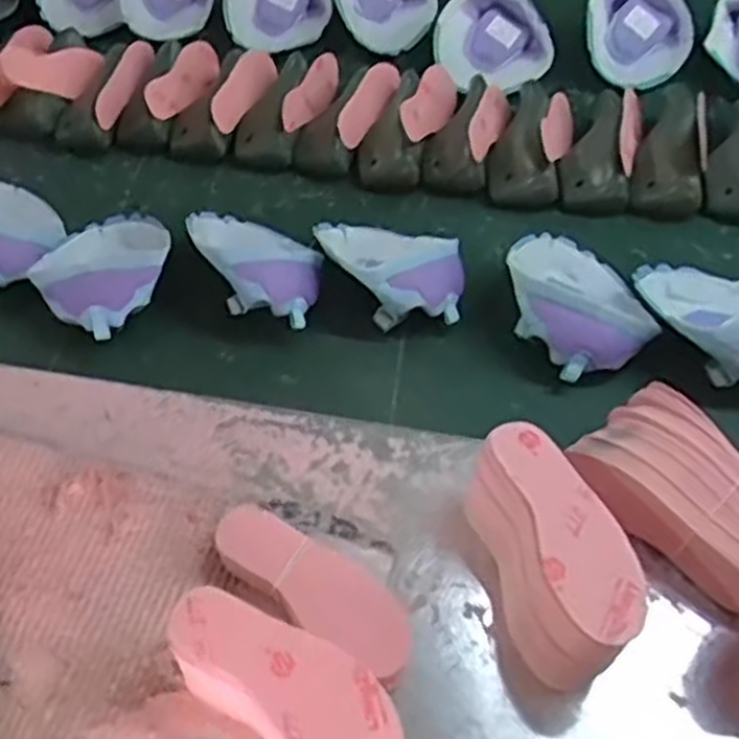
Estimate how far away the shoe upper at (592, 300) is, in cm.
73.9
